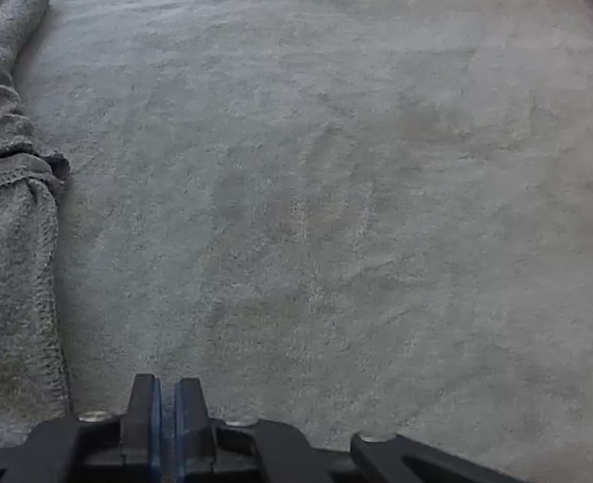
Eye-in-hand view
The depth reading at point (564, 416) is 16.6 cm.
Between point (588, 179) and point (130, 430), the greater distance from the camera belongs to point (588, 179).
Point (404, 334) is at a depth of 18.2 cm.
